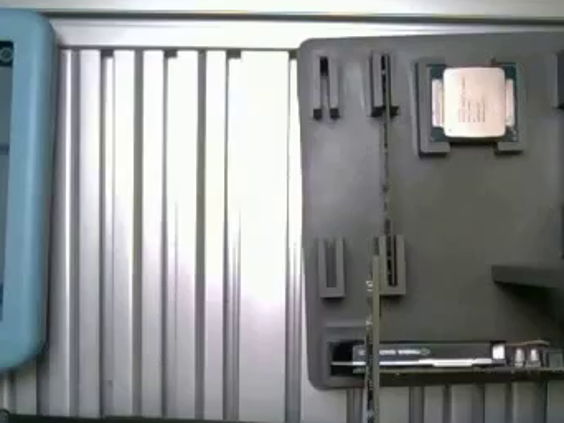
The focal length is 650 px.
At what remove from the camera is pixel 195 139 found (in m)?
0.42

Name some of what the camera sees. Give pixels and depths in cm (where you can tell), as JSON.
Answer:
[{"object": "processor chip", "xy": [472, 103], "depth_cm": 39.1}, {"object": "grey parts tray", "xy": [525, 223], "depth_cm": 39.7}, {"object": "ram", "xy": [371, 375]}]

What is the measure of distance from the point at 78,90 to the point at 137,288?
5.15 inches

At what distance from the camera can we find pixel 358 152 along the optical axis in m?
0.41

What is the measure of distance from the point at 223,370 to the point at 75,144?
171mm

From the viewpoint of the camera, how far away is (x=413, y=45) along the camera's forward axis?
409 mm

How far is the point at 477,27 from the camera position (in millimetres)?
423

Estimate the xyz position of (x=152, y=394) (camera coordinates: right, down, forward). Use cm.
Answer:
(-8.2, 11.6, 40.8)

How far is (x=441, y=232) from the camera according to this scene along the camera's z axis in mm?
399

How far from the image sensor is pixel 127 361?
41.2 cm

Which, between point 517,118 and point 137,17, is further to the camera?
point 137,17

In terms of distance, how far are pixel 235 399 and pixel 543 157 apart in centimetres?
24.6

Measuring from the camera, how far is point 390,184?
0.40 metres

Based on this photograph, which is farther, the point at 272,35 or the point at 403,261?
the point at 272,35

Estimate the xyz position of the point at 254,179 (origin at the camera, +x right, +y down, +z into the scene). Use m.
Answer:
(-0.017, -0.020, 0.420)

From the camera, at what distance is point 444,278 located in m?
0.40

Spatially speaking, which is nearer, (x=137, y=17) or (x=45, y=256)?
(x=45, y=256)

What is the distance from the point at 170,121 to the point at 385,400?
0.22 m
